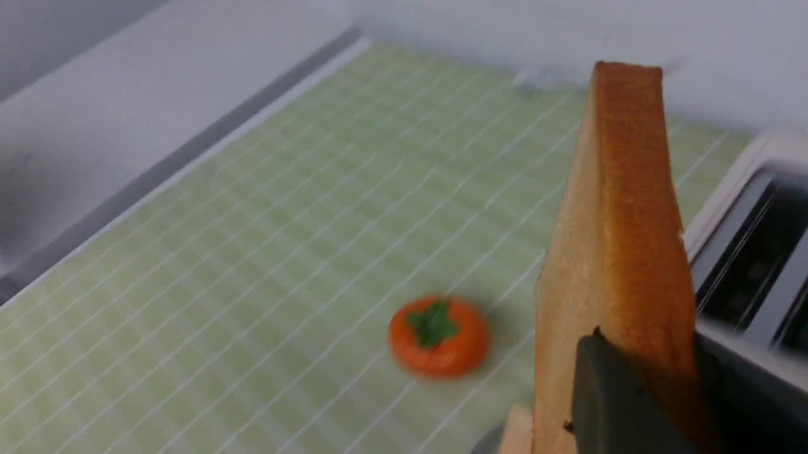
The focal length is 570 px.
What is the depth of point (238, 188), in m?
0.833
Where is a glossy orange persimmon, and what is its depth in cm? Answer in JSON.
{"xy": [439, 336], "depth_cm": 51.0}
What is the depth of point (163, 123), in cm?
102.7
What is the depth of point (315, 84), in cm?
97.4
